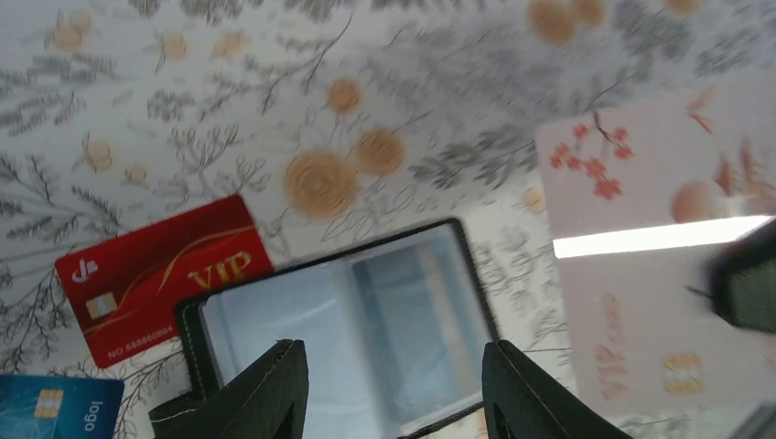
### Moving the red VIP card at x=198, y=251 away from the photo's centre by pulling: which side is the puller on, right or left?
Left.

### Scanning the photo from its right edge to its left, does the centre come before or after the red VIP card at x=198, y=251?
Before.

### With image rows numbered from the top starting at zero, is the row number of the blue card at x=55, y=407 smaller than that of the red VIP card at x=198, y=251?
No.

